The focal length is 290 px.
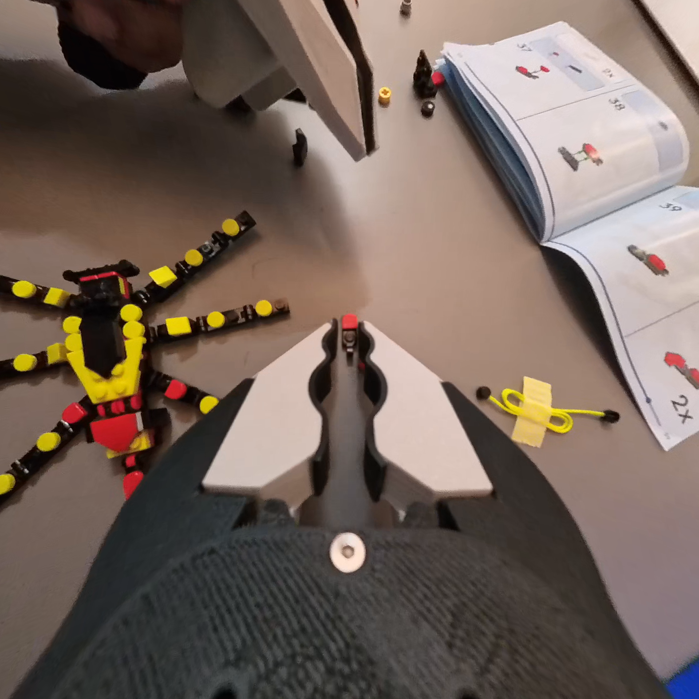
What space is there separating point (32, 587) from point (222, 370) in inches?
4.75

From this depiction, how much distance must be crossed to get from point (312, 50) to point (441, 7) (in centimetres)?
18.6

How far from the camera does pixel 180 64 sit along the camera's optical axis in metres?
0.18

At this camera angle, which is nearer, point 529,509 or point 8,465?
point 529,509

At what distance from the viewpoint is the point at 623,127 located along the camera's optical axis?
0.549 feet

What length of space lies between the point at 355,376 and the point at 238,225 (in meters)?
0.10

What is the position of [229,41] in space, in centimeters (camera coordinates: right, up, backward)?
(-4.2, 10.7, -10.2)

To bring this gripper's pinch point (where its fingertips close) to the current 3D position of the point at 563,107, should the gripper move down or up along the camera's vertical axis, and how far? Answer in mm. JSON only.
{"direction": "up", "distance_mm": 124}

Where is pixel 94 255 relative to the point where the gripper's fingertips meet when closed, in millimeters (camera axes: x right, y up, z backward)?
(-135, 35, -2)

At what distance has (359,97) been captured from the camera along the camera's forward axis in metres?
0.11

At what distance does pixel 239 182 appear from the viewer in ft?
0.55

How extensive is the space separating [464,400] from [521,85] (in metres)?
0.20

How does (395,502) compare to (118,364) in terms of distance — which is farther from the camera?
(118,364)

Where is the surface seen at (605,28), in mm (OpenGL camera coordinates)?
(178, 222, -203)

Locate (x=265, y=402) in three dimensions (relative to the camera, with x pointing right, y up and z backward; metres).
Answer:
(-0.024, -0.016, -0.086)

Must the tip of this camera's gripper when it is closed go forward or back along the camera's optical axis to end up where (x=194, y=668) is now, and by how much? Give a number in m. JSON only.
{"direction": "back", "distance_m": 0.114}

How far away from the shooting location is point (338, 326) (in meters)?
0.16

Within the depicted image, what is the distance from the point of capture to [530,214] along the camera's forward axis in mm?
173

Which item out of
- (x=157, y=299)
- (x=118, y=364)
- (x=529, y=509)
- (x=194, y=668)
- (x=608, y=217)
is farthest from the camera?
(x=608, y=217)

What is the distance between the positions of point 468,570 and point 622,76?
0.937 feet

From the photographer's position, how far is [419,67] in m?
0.18

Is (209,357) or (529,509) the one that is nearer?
(529,509)

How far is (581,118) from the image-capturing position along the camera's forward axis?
0.17 meters

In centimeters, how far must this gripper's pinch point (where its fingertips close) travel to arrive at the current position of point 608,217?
16.7

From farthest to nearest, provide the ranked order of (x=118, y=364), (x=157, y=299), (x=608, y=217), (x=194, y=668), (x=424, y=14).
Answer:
1. (x=424, y=14)
2. (x=608, y=217)
3. (x=157, y=299)
4. (x=118, y=364)
5. (x=194, y=668)

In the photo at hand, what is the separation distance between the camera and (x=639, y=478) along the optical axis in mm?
153

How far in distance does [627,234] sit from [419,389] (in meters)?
0.17
